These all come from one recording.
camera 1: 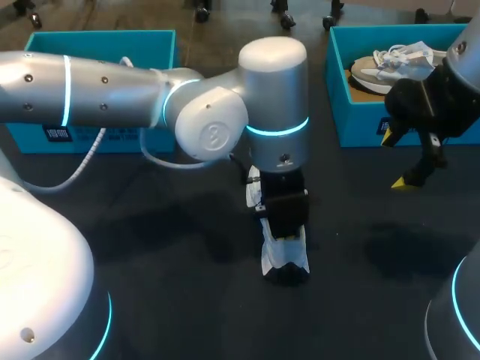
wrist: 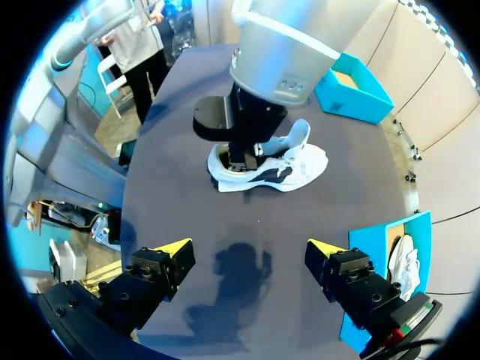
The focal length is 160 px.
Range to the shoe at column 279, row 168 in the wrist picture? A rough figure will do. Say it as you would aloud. thirty-two centimetres
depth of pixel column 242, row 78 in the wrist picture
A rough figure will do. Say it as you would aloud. thirteen centimetres
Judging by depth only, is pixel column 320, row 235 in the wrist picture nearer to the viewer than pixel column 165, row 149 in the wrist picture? yes
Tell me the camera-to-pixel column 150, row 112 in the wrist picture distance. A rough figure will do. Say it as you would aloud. forty-six centimetres
